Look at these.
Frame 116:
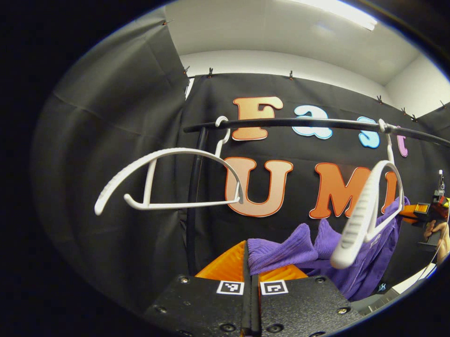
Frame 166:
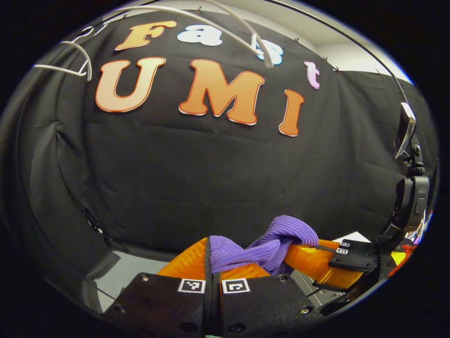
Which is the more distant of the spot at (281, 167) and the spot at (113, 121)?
The spot at (281, 167), it's more distant.

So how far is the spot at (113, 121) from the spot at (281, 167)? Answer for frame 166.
Approximately 32.2 inches.

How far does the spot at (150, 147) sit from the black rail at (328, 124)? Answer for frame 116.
It comes to 24.6 inches.

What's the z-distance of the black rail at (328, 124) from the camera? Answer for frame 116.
Approximately 7.4 inches.

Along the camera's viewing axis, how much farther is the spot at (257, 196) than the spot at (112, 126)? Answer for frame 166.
Something like 10.4 inches.

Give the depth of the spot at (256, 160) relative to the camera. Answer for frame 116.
The camera is 26.7 inches from the spot at (256, 160).

